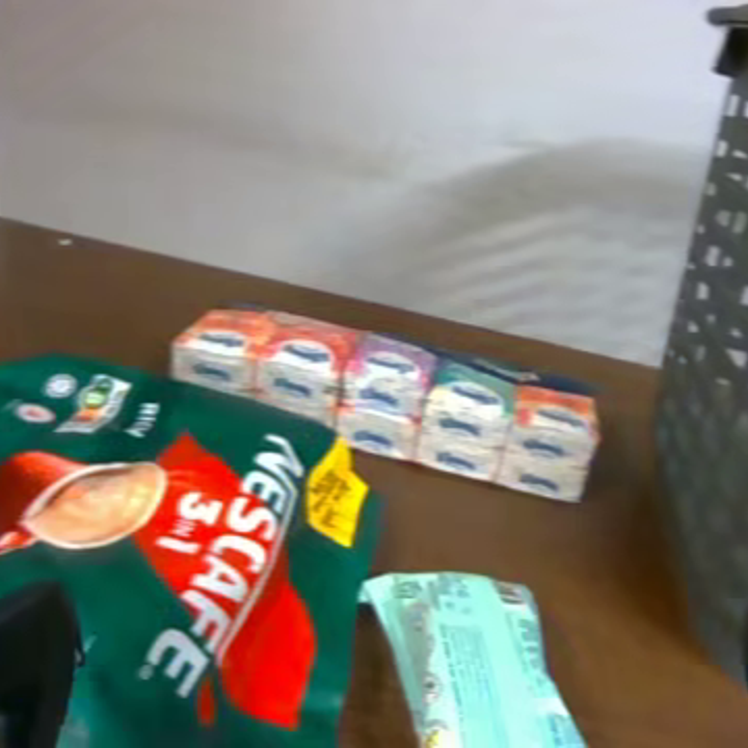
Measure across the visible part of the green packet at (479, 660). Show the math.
Actual span ≈ 6.0 cm
Endpoints: (403, 687), (540, 639)
Span in the image = √((540 − 403)² + (687 − 639)²) = 145 px
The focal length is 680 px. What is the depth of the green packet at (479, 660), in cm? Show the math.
Distance = focal length × actual span ÷ span in the image = 680 × 6.0 ÷ 145 = 28.1 cm
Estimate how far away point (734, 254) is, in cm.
32.3
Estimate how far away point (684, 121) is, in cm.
52.8
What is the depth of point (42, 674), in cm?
8.6
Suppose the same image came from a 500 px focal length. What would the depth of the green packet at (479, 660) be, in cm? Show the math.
Distance = focal length × actual span ÷ span in the image = 500 × 6.0 ÷ 145 = 20.7 cm
